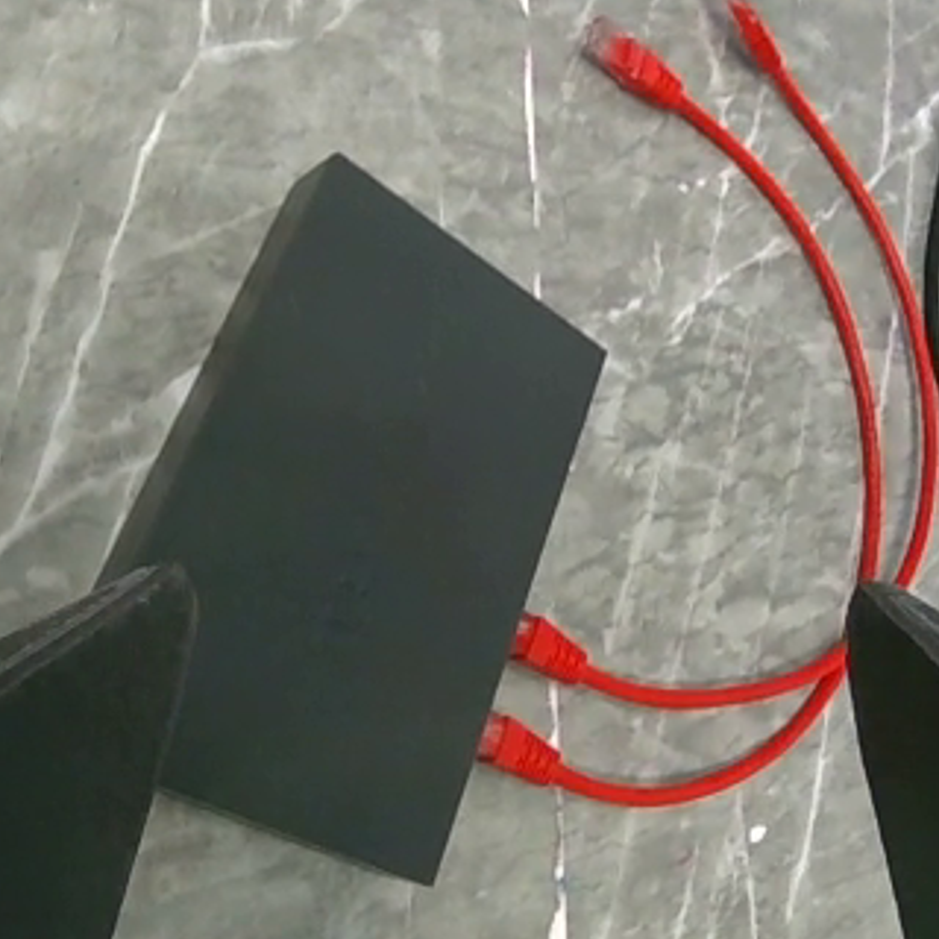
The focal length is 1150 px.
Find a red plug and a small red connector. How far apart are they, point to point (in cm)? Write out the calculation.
Red plug: at (644, 74), depth ≈ 39.8 cm
Small red connector: at (514, 746), depth ≈ 31.2 cm
Gap across the image ≈ 21.6 cm
Depth gap = 39.8 - 31.2 = 8.6 cm
Distance = sqrt(gap across the image^2 + depth gap^2) = sqrt(21.6^2 + 8.6^2) = 23.2 cm
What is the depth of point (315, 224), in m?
0.287
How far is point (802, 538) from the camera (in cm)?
42.5
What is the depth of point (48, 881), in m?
0.110
